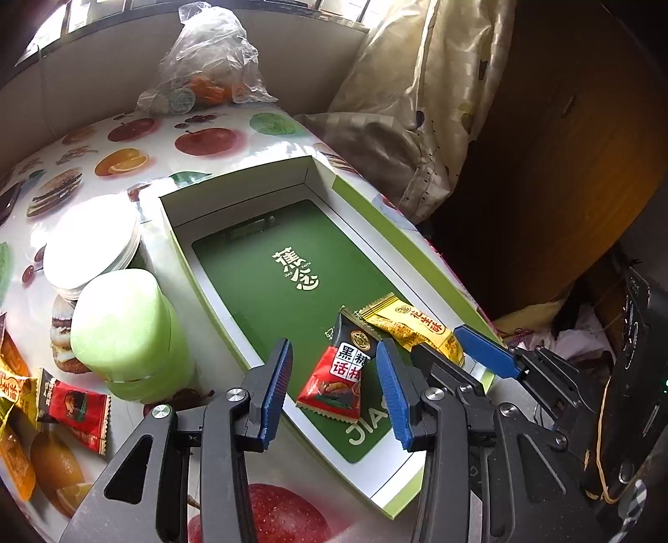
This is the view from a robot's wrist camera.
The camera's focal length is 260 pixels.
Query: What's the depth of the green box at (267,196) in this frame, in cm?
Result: Around 22.0 cm.
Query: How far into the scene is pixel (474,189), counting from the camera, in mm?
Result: It's about 682 mm away.
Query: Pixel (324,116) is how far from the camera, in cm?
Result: About 53.0 cm.
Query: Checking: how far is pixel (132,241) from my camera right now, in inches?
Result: 4.0 in, roughly.
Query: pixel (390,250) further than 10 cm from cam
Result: yes
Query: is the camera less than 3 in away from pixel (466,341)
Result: no
